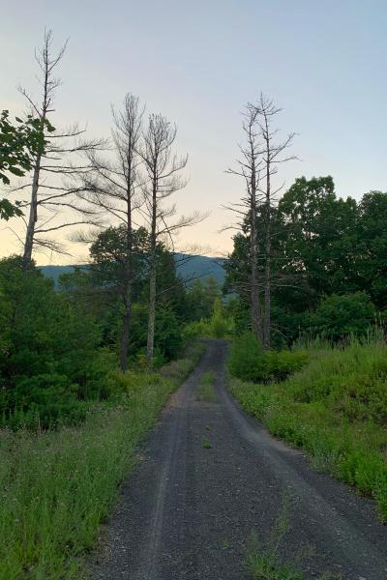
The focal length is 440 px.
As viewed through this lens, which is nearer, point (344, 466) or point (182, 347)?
point (344, 466)

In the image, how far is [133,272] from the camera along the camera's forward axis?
2333 centimetres

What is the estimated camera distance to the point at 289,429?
10.5m

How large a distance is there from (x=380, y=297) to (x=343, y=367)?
24.2m

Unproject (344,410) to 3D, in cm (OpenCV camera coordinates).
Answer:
(394, 314, 1138)

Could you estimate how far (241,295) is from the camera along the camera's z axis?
32.3 metres

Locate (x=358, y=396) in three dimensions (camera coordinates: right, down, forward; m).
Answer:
(4.43, 2.87, 11.73)

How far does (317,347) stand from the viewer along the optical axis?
2073cm

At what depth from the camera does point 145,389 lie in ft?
60.0

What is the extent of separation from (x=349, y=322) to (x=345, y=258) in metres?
8.95

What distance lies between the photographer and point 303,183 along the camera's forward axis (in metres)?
42.1

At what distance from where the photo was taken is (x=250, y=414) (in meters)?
14.8

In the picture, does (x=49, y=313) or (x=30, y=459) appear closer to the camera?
(x=30, y=459)

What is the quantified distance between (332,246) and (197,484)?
110ft

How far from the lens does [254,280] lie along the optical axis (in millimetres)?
24984

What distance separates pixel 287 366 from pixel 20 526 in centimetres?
1603

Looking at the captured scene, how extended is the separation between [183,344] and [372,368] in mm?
35258

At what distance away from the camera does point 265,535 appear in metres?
4.83

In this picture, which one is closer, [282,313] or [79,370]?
[79,370]

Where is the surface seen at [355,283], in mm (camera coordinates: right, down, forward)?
(13706, -532, 36938)

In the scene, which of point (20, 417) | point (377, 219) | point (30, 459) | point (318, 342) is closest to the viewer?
point (30, 459)

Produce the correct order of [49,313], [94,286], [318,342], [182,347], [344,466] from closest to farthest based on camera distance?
[344,466]
[49,313]
[318,342]
[94,286]
[182,347]

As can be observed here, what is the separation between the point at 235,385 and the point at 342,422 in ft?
39.7
